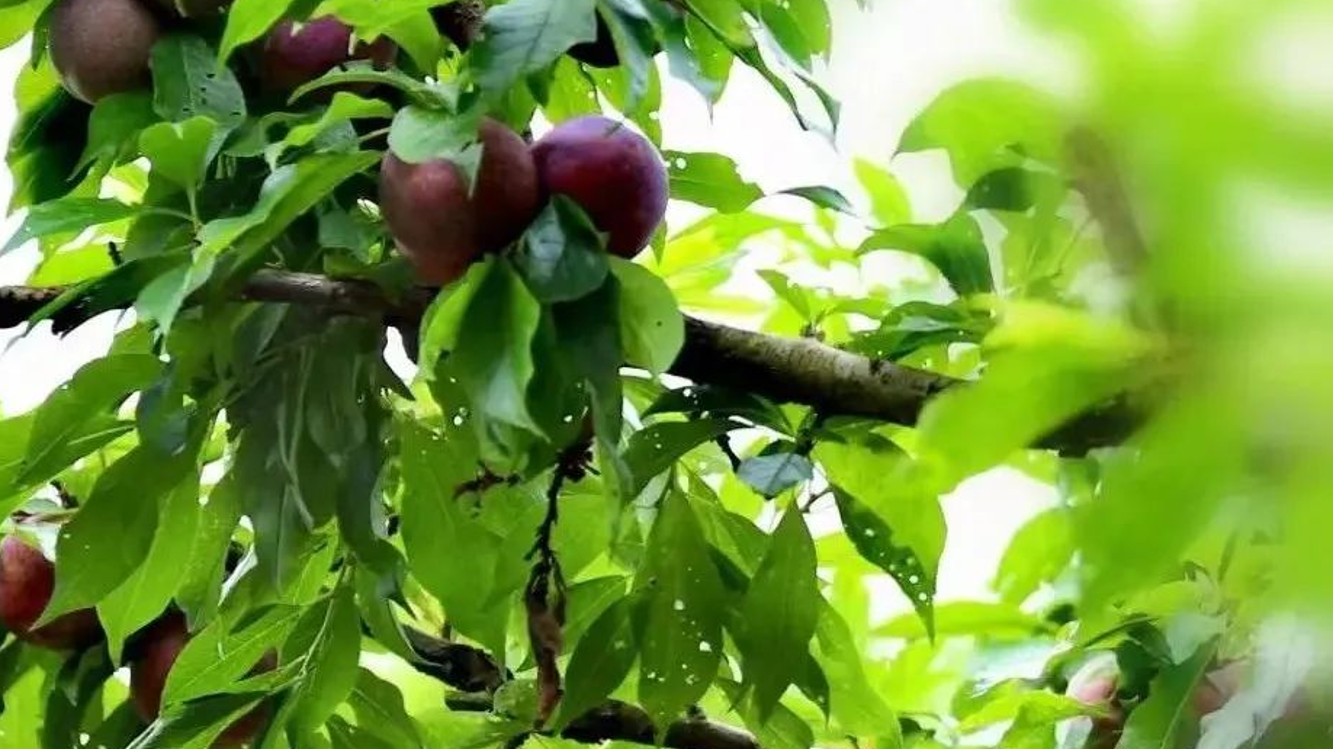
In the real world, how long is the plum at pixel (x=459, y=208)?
Estimated 0.046 m.

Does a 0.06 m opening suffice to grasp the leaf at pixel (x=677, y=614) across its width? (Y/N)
Y

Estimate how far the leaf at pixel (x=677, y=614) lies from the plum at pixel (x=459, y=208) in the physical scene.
My estimate is 0.198 m.

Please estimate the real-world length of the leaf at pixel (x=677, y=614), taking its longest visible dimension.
I'd put the leaf at pixel (x=677, y=614) at 0.082 m.

